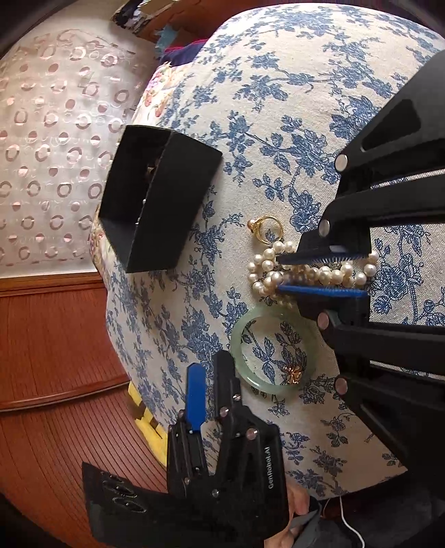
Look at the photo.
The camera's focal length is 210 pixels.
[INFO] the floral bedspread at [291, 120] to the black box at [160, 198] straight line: 120 mm
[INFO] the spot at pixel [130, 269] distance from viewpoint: 174 mm
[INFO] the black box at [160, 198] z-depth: 152 mm
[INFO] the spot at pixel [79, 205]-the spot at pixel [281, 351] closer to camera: the spot at pixel [281, 351]
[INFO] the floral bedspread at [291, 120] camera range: 123 mm
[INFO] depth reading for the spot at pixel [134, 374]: 329 mm
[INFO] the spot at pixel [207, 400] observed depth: 204 mm
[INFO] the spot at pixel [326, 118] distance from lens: 107 mm
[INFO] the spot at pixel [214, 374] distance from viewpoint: 138 mm
